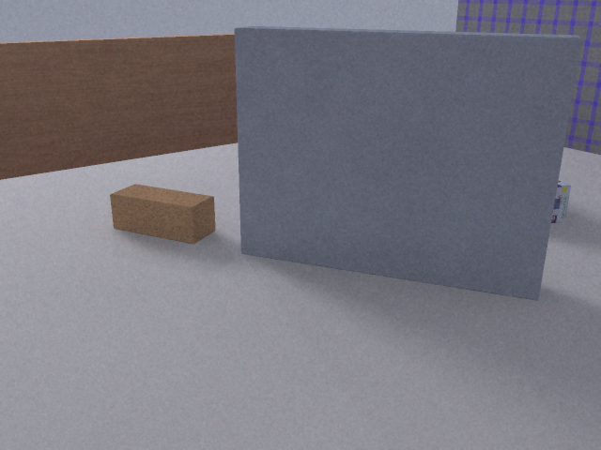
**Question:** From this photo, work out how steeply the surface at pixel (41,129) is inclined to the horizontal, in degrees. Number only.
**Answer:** 90

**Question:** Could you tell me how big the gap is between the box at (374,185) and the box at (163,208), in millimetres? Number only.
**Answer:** 37

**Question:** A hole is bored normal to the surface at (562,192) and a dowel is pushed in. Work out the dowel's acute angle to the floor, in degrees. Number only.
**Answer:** 0

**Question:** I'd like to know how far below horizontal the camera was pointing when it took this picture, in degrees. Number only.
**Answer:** 21

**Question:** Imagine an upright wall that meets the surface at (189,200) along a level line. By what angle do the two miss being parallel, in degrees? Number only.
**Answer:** 90

